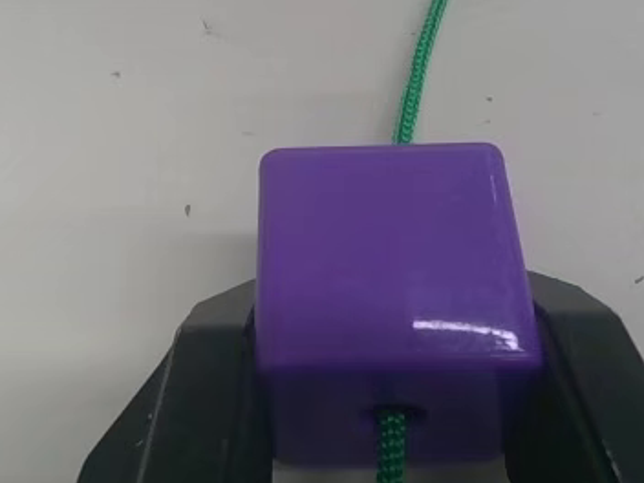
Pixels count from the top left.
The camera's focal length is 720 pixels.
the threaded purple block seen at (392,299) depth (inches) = 3.0
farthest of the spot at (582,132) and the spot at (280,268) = spot at (582,132)
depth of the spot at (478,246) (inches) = 3.1
